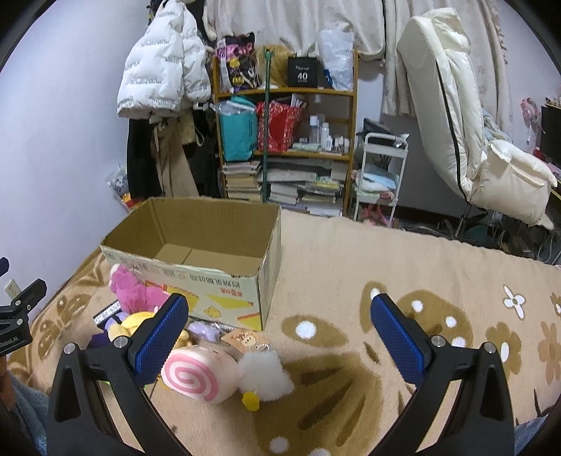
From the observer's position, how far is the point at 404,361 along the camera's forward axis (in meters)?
0.064

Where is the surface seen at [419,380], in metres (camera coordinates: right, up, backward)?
(0.050, -0.053, -0.052)

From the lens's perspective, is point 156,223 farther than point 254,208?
Yes

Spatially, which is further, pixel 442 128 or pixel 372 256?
pixel 442 128

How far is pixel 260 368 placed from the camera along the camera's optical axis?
0.615ft

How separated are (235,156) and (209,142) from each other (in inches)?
9.58

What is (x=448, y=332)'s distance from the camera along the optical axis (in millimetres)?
229

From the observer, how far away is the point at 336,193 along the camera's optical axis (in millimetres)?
1122

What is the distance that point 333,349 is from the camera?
243mm

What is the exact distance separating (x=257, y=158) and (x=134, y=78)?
2.442ft

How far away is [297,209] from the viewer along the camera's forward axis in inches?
46.14

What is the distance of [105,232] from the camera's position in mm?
982

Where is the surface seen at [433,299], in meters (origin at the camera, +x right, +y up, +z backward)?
(0.260, -0.112, -0.285)

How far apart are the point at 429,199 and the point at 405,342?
4.912ft

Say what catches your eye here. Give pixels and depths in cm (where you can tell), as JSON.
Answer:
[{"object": "white fluffy toy", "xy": [265, 373], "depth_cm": 18.3}, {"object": "pink plush", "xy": [134, 292], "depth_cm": 21.3}, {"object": "cream chair", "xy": [466, 116]}, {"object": "white cart", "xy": [380, 175], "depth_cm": 92.3}, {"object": "pink swirl roll cushion", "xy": [198, 376], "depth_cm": 16.4}, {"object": "bear", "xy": [245, 340], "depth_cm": 24.5}]

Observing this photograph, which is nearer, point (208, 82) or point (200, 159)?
point (208, 82)

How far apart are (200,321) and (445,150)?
86.7cm

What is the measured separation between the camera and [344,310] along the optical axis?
293 millimetres
